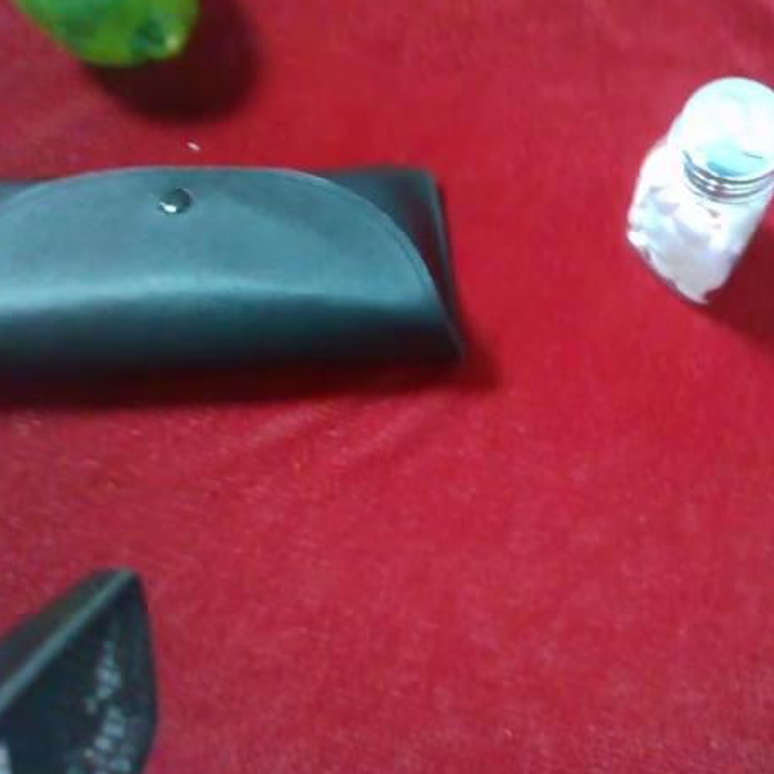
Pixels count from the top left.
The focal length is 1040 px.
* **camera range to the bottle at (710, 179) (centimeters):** 28.8
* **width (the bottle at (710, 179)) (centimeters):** 4.0
